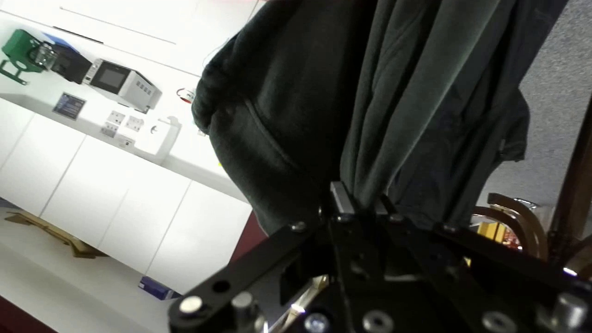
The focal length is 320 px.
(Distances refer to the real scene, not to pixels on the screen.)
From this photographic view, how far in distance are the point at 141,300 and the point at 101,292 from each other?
1.349ft

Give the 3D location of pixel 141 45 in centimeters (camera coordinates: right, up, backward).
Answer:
(-114.1, 92.1, -241.9)

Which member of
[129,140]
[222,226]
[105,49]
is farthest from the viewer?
[129,140]

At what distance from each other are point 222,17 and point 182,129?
101.4 centimetres

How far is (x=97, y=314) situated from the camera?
2.224m

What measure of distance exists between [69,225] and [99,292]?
22.56 inches

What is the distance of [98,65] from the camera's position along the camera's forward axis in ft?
8.719

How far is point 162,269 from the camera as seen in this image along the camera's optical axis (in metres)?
2.206

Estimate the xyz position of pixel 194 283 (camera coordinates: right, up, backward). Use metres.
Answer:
(-0.653, -0.795, -2.138)

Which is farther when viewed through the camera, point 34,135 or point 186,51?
point 34,135

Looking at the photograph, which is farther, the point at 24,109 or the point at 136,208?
the point at 24,109

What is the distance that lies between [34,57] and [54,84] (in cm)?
29.2

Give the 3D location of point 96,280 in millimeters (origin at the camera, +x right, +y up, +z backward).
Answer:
(-1574, -921, -2559)

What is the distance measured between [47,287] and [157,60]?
6.295ft

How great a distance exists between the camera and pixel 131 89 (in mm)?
2601

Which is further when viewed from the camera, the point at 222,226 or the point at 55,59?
the point at 55,59

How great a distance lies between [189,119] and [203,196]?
872mm

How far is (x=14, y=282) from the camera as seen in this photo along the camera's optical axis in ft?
7.704

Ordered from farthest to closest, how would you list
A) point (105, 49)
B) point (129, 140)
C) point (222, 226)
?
point (129, 140)
point (105, 49)
point (222, 226)

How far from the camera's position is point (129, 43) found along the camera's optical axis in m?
2.442

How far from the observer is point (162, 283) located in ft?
7.172

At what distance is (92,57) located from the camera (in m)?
2.767

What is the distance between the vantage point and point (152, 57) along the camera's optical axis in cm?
237.4
